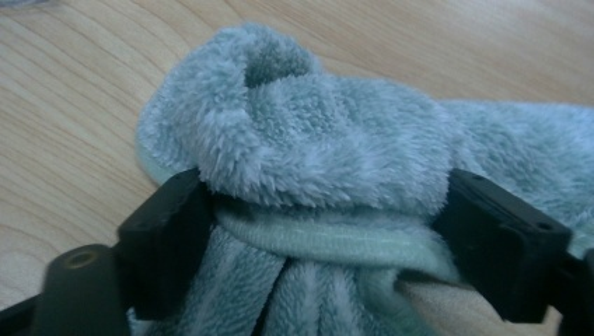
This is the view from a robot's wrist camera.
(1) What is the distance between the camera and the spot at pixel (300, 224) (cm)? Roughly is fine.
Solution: Roughly 8 centimetres.
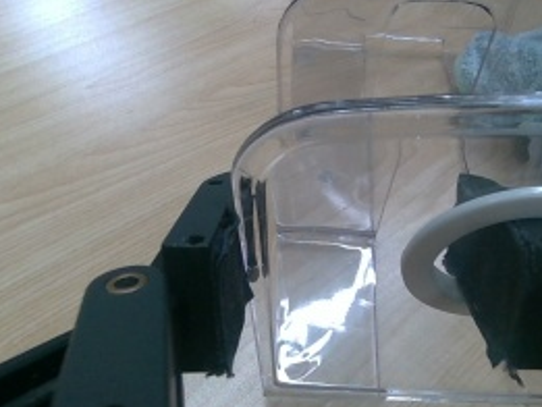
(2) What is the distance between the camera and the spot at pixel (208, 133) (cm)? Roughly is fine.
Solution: Roughly 27 centimetres.
